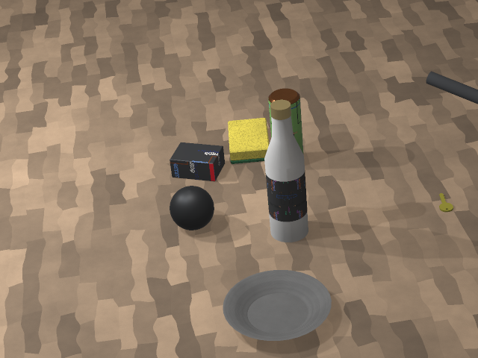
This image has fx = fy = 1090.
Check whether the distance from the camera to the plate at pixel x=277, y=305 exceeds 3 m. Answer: no
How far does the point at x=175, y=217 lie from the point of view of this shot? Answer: roughly 1.72 m
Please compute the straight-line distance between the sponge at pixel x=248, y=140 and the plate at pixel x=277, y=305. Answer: roughly 0.42 m
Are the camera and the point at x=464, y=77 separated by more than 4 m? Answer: no
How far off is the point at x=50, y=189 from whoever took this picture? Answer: roughly 1.88 m
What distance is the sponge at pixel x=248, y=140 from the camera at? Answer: roughly 1.91 m
